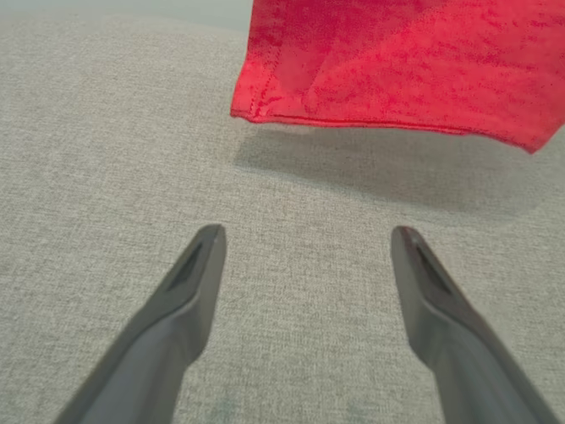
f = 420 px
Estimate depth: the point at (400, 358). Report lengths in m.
I'd estimate 0.168 meters.
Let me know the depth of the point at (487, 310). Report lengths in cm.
Somewhere near 18.7 centimeters.
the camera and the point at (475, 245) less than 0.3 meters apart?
Yes.
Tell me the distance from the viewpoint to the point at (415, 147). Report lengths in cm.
Its depth is about 27.3 centimeters.
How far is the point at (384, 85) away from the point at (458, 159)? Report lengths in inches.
About 3.9 inches.
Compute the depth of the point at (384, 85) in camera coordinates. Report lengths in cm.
The point at (384, 85) sits about 20.2 centimeters away.
